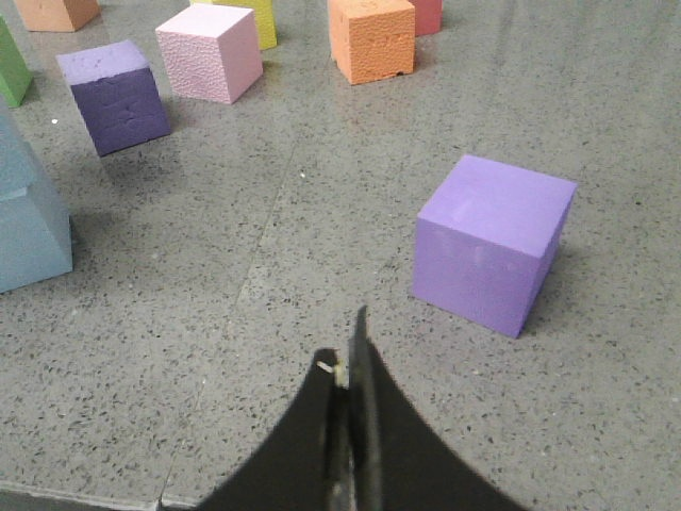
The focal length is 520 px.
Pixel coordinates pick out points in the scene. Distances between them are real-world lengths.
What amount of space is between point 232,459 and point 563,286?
195 millimetres

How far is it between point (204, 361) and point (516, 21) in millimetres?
483

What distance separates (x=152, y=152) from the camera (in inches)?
16.23

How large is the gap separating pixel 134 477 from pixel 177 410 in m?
0.03

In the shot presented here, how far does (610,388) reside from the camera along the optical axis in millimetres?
247

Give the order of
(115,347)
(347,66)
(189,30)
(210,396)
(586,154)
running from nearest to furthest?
(210,396)
(115,347)
(586,154)
(189,30)
(347,66)

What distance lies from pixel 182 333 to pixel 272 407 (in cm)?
6.9

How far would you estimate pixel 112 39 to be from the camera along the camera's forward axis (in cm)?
57.7

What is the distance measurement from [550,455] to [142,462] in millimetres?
177

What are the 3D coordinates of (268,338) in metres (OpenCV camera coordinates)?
(-0.036, 0.050, 0.277)

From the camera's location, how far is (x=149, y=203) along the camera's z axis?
1.201 feet

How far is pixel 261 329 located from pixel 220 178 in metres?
0.14

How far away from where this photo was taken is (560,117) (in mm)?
417

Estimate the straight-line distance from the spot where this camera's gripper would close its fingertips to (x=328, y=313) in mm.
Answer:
171

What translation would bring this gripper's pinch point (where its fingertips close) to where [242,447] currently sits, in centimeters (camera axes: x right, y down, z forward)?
(-4.5, 5.9, 11.9)

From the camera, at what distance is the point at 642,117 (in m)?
0.41

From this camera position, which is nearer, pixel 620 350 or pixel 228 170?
pixel 620 350

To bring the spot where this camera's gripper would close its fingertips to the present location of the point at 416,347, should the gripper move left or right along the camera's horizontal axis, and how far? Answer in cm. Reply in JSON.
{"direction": "right", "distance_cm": 3.8}

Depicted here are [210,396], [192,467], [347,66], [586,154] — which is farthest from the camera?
[347,66]

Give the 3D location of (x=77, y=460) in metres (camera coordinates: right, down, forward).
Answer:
(-0.116, 0.097, 0.236)

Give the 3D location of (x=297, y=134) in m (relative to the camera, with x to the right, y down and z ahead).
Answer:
(-0.032, -0.087, 0.420)

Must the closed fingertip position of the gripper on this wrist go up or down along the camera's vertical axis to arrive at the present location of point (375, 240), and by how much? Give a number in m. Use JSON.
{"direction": "up", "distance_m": 0.034}

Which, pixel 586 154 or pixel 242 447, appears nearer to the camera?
pixel 242 447

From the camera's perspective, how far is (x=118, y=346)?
0.28m

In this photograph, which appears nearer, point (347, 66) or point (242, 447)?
point (242, 447)

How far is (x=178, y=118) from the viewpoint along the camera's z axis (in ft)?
1.47

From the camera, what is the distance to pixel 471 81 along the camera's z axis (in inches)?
18.41
